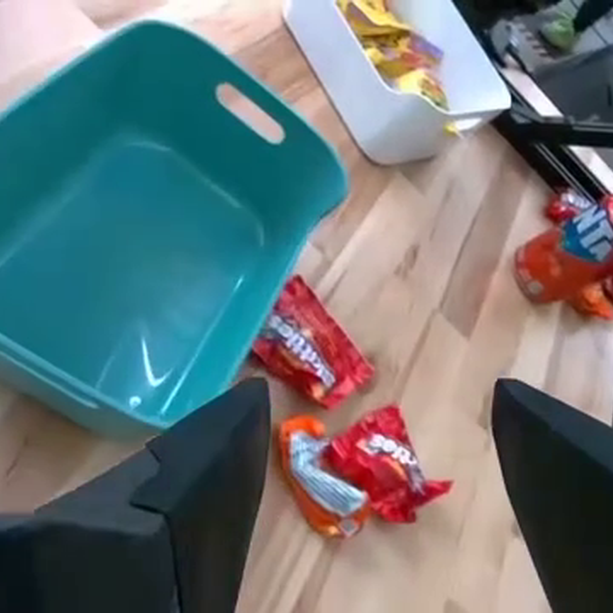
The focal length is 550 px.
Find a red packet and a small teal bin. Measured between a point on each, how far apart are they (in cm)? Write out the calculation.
Red packet: pixel (370, 457), depth ~ 33.7 cm
Small teal bin: pixel (104, 229), depth ~ 31.2 cm
Offset across the image ~ 20.4 cm
Depth offset = 33.7 - 31.2 = 2.5 cm
Distance = sqrt(offset across the image**2 + depth offset**2) = sqrt(20.4**2 + 2.5**2) = 20.6 cm
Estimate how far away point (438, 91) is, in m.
0.476
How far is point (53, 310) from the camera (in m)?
0.278
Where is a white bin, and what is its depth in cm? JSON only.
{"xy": [395, 121], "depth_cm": 44.4}
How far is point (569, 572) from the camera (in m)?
0.079
